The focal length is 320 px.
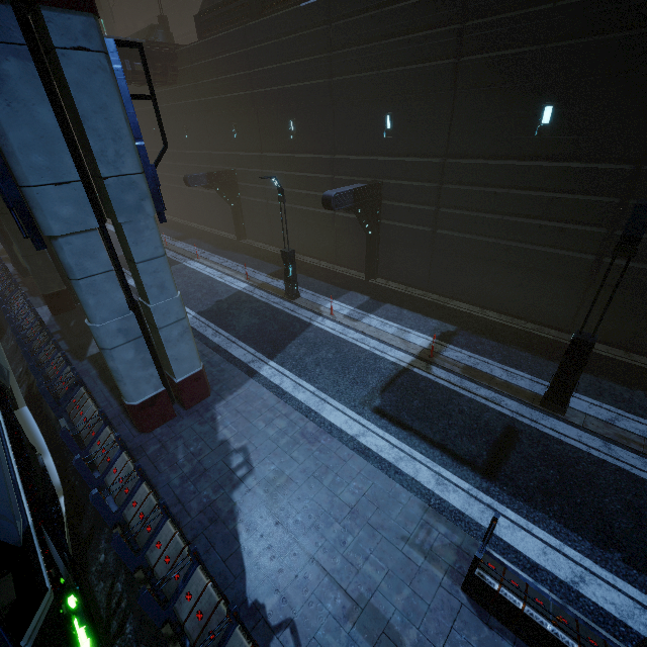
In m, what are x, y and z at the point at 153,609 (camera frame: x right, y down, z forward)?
(-2.77, 4.65, 5.26)

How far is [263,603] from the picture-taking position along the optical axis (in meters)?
5.86

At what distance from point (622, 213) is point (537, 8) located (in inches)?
262

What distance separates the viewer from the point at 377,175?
1529 cm

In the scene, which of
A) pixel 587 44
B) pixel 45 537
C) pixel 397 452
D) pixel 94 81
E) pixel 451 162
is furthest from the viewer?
pixel 451 162

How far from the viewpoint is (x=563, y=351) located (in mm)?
11695

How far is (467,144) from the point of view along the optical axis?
488 inches

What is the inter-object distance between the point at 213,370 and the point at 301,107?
14262 millimetres

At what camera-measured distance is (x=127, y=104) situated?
6.62 m

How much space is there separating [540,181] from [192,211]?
89.7ft

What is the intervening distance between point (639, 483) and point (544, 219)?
8624 mm

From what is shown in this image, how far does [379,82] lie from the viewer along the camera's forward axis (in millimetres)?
13484

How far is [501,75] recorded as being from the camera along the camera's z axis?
1073 centimetres

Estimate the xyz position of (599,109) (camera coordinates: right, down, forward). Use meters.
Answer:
(8.27, -6.40, 9.68)

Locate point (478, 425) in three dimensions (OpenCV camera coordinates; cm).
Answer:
(434, 284, 905)

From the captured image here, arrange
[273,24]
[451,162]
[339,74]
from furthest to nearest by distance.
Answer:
[273,24] > [339,74] > [451,162]

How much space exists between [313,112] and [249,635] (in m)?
19.3

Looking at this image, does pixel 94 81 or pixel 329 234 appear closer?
pixel 94 81

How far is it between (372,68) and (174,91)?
17523 mm

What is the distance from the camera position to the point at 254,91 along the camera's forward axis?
1839cm

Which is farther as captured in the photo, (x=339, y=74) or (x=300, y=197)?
(x=300, y=197)

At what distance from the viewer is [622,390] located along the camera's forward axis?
9.94 meters

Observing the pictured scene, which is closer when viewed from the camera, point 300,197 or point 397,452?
point 397,452
